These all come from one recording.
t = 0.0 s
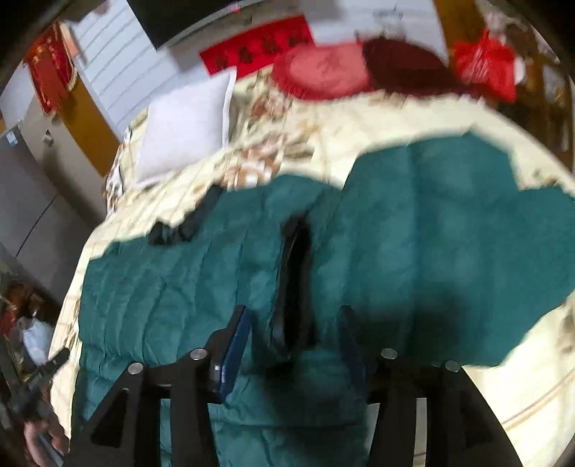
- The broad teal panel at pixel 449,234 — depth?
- It's 10.8 cm away.
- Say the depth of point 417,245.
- Depth: 11.9 cm.
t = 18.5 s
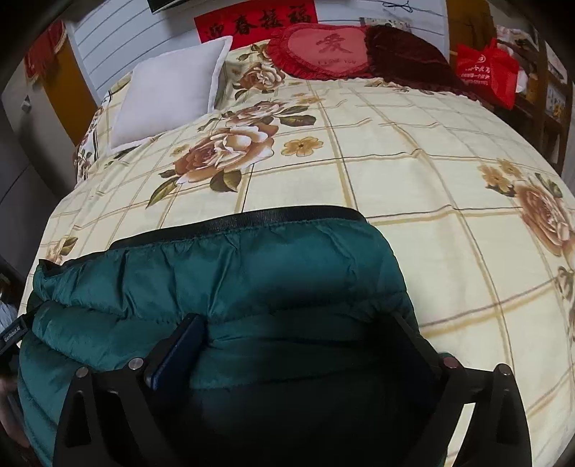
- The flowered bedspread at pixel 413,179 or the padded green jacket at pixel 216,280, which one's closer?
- The padded green jacket is closer.
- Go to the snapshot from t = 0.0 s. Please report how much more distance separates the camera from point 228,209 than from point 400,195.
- Point 228,209 is 15.6 cm farther back.
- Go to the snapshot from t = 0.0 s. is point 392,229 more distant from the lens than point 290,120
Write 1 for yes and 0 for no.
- 0
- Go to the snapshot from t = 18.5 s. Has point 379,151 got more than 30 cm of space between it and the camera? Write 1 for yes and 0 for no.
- 0
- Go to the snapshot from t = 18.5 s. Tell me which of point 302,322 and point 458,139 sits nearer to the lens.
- point 302,322
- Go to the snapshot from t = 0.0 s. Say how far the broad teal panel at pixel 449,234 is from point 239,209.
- They're about 24.1 cm apart.
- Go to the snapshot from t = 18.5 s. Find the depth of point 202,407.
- Point 202,407 sits about 8.5 cm away.
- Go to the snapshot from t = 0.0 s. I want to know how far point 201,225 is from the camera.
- It's 29.7 cm away.
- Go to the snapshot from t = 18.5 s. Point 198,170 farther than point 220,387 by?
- 19.4 cm more distance.
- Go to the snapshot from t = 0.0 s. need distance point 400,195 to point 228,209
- About 22.3 cm.
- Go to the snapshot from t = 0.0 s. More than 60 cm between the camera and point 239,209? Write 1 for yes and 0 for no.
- 0
